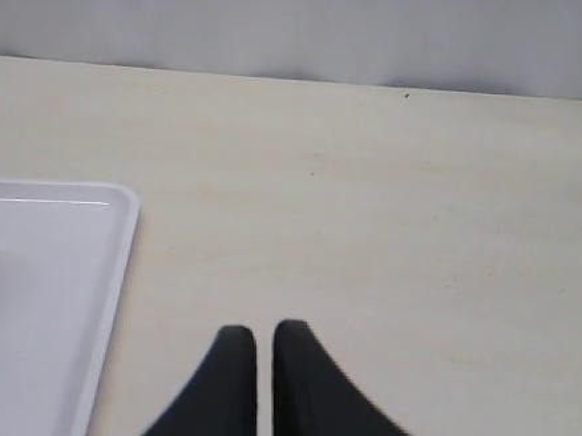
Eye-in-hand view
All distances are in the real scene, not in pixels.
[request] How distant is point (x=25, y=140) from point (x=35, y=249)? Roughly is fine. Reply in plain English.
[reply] That's roughly 159 mm.
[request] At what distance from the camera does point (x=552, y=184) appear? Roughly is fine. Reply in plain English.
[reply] It's 576 mm away.
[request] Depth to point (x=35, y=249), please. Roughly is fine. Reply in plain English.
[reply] It's 432 mm away.
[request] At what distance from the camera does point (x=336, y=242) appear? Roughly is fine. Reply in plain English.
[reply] It's roughly 472 mm from the lens.
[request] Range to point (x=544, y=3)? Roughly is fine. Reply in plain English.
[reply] The depth is 689 mm.
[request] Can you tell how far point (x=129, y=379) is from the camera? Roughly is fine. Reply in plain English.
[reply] Maybe 347 mm.
